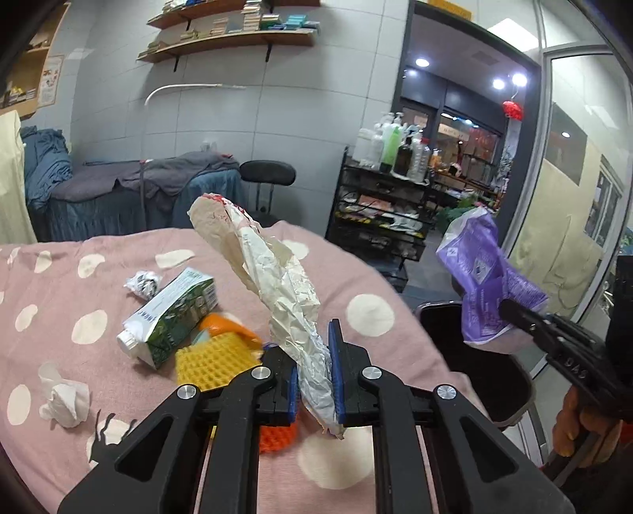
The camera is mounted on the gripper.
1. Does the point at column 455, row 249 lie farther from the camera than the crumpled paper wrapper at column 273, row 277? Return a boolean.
True
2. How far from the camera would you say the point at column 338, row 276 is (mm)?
363mm
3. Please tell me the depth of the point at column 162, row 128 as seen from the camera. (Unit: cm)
123.4cm
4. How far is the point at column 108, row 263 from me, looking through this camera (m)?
0.322m
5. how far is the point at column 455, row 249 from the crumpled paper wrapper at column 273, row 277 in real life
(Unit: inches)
8.4in
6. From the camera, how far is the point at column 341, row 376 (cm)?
7.8cm
